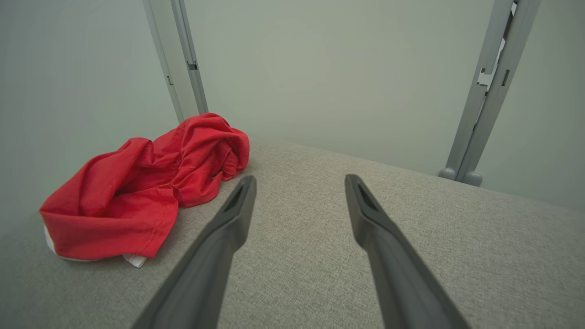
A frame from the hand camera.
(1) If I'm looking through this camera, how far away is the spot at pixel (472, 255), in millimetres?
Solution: About 209 millimetres.
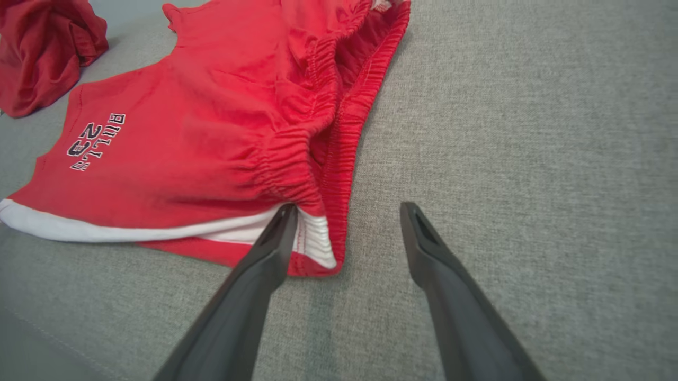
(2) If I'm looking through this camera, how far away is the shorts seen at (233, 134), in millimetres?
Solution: About 138 millimetres.
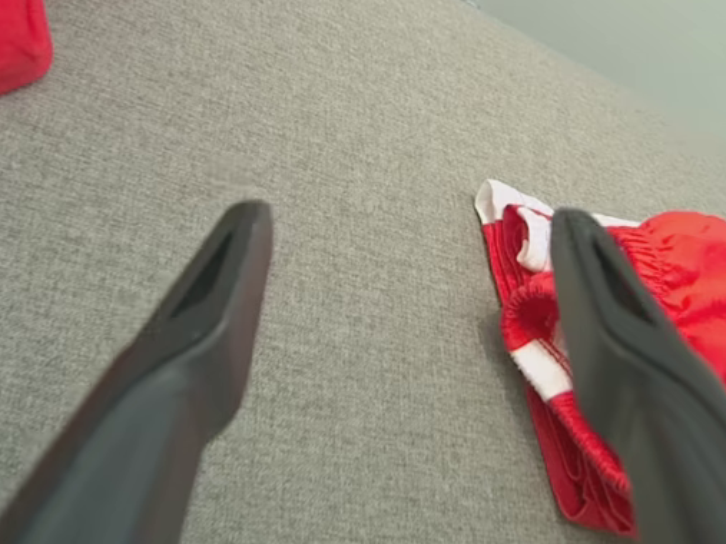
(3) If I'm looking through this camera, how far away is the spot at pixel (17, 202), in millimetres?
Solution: About 188 millimetres.
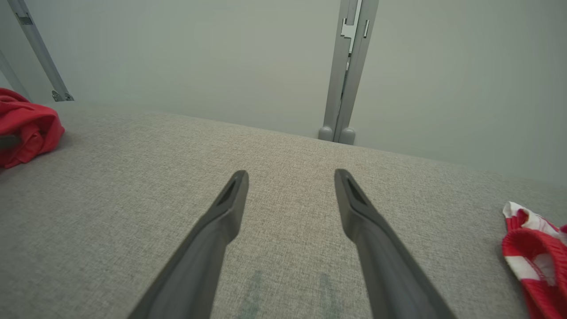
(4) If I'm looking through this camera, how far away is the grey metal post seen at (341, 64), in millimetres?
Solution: About 484 millimetres.
